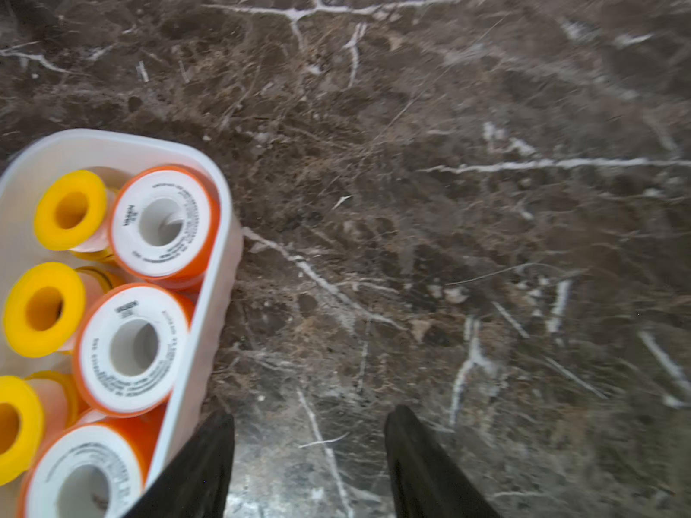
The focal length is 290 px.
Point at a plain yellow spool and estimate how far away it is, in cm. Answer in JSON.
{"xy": [70, 214], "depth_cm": 21.8}
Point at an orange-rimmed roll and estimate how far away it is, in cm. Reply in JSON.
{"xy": [133, 335], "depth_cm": 18.6}
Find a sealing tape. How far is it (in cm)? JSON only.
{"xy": [55, 294], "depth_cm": 20.1}
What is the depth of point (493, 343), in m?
0.207
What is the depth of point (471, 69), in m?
0.261
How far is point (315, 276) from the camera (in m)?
0.228
